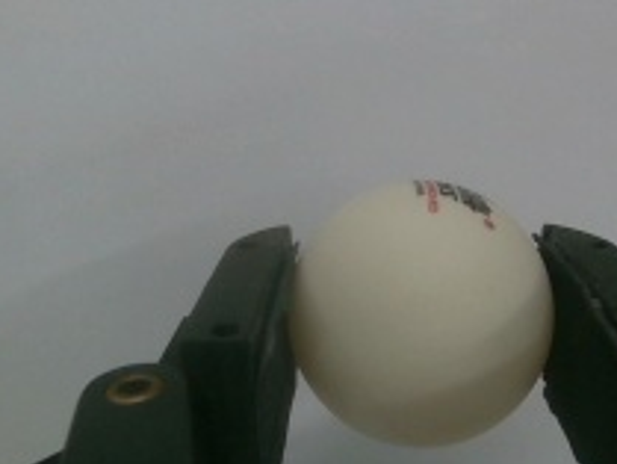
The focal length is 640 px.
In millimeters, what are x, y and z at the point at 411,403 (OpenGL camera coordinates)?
(13, -21, -76)

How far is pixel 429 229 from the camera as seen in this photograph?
2.95 inches

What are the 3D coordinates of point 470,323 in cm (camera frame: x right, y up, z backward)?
(1.9, -1.1, -7.2)

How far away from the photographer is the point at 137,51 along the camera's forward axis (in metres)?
0.209

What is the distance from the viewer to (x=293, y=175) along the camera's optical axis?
0.190 m

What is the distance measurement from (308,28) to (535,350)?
173 millimetres

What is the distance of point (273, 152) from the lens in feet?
0.636

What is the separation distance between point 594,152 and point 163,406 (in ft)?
0.614

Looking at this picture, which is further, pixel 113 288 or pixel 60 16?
pixel 60 16

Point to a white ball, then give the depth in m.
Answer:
[423, 314], 0.072 m

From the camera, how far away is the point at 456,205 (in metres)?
0.078

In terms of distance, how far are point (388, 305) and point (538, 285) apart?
0.76 inches

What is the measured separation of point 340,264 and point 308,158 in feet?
0.394

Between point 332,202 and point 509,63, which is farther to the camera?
point 509,63

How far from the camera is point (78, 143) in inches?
7.42

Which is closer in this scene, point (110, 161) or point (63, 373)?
point (63, 373)

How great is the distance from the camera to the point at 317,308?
8.2cm

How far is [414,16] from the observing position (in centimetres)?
23.4
